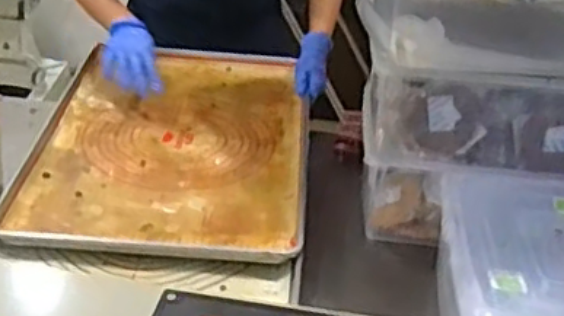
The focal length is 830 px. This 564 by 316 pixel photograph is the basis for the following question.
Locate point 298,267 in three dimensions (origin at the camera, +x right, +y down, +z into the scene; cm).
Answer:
(1.9, 13.1, 99.6)

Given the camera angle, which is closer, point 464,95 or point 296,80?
point 464,95

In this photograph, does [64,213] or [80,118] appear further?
[80,118]

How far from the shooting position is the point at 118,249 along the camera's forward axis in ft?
3.399

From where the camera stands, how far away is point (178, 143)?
1.261m

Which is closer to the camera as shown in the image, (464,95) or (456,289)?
(456,289)

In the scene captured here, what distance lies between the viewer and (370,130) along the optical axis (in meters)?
1.072

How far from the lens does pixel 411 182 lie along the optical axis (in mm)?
1128

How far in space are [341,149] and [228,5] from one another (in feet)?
1.322

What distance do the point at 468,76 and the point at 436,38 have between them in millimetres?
64

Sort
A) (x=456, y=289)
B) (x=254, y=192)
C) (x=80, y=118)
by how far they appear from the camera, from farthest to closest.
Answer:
(x=80, y=118) → (x=254, y=192) → (x=456, y=289)

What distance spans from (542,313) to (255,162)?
54.9cm

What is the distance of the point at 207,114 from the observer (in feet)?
4.414

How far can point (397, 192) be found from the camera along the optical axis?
1.123 metres

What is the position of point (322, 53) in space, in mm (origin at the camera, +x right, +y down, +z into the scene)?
(71, -182, 1442)

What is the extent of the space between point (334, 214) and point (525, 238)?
454 millimetres

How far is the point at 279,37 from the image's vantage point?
1559 millimetres

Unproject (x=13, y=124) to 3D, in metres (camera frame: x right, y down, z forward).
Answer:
(-0.445, -0.056, 1.360)

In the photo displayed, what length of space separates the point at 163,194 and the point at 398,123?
337 mm

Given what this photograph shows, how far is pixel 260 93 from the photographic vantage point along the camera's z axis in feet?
4.594

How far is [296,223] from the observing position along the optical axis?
1071 millimetres

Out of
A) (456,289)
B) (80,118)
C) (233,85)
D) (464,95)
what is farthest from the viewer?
(233,85)

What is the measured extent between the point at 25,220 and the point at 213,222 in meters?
0.243
